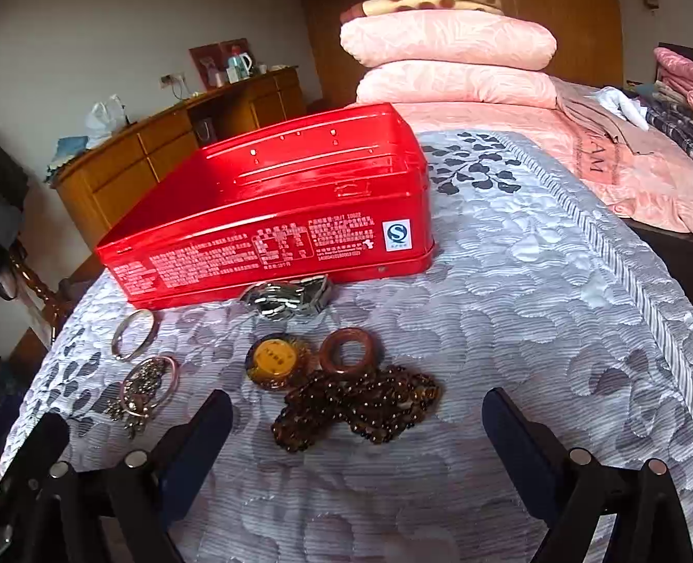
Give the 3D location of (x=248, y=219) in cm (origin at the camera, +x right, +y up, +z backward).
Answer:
(-5.5, 3.5, -17.0)

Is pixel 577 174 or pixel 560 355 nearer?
pixel 560 355

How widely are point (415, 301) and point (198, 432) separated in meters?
0.131

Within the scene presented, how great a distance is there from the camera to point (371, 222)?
171mm

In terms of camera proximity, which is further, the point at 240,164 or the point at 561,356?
the point at 240,164

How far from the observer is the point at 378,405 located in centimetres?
12.5

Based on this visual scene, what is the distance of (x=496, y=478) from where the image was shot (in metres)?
0.094

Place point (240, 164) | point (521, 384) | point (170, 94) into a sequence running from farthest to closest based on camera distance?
point (170, 94) → point (240, 164) → point (521, 384)

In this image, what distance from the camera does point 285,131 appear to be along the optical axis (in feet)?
1.132

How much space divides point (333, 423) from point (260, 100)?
8.465ft

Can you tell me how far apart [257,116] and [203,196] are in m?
2.182

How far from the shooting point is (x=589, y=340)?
0.414ft

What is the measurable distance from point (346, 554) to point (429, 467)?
1.87 inches

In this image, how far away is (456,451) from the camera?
10.7 cm

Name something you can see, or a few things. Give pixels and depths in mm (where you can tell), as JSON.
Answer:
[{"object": "brown wooden ring", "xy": [350, 355]}, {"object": "round amber lidded pot", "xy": [277, 359], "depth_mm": 155}]

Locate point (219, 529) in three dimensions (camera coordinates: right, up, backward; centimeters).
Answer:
(-5.5, -10.3, -9.5)

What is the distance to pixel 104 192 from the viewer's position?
1.165m

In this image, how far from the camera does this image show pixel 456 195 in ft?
0.855
